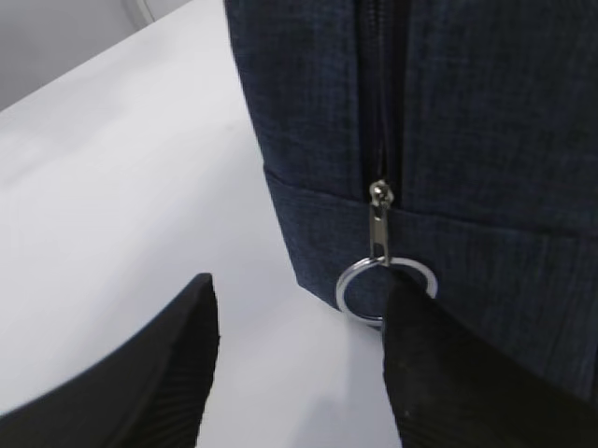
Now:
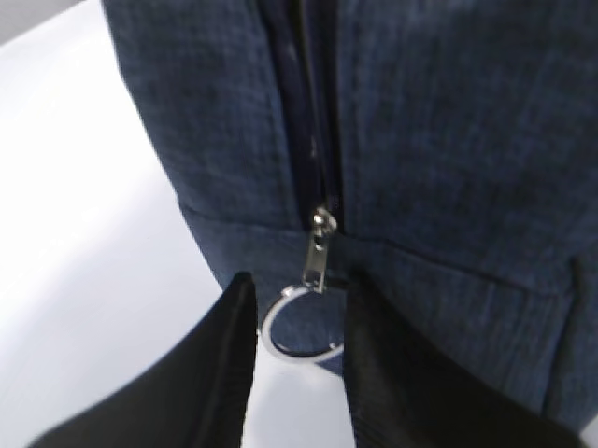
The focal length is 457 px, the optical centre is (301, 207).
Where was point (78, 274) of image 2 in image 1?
[150, 265]
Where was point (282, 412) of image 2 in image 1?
[340, 377]
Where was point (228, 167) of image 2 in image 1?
[305, 134]
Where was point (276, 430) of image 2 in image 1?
[335, 393]
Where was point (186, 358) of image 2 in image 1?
on the gripper
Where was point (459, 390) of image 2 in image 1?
on the gripper
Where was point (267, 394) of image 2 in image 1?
[326, 362]
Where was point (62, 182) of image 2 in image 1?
[131, 187]
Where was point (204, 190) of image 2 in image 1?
[283, 158]
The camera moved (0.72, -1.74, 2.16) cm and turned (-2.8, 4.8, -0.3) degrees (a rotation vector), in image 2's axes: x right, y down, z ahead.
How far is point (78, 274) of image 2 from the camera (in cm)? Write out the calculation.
Same point in image 1: (150, 265)
Lens distortion: small
Corrected for the turn = (150, 265) rotated by (2.8, -4.8, 0.3) degrees = (107, 243)
Shift in y = 243 - 274 = -31 px
Pixels from centre = 243 - 207 = 36 px
Depth = (focal length · move down - pixels from centre · move ahead) / shift = (457 · (-1.74) - 36 · 2.16) / (-31) = (-795.18 - 77.76) / (-31) = -872.94 / (-31) = 28.2 cm
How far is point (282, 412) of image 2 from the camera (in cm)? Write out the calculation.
Same point in image 1: (340, 377)
Lens distortion: small
Corrected for the turn = (340, 377) rotated by (2.8, -4.8, 0.3) degrees = (300, 352)
Shift in y = 352 - 412 = -60 px
Pixels from centre = 352 - 207 = 145 px
Depth = (focal length · move down - pixels from centre · move ahead) / shift = (457 · (-1.74) - 145 · 2.16) / (-60) = (-795.18 - 313.2) / (-60) = -1108.38 / (-60) = 18.5 cm
